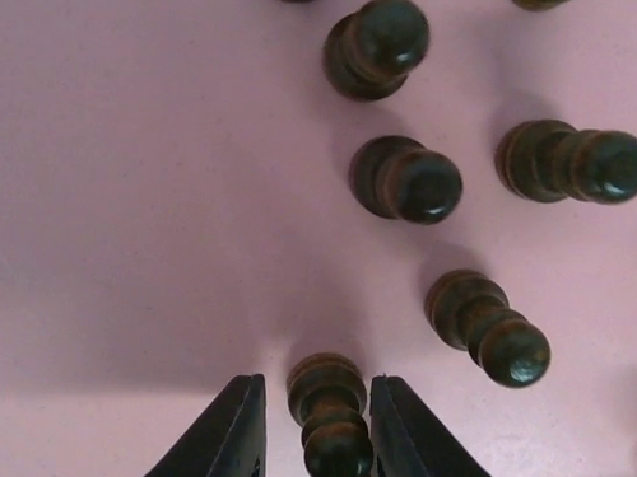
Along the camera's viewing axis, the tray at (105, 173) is 3.6 inches out.
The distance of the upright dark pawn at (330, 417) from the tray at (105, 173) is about 2.4 inches.
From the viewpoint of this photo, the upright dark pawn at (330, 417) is 3.4 inches away.
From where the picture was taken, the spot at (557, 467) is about 4.4 inches away.
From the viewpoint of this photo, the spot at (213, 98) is 3.6 inches away.
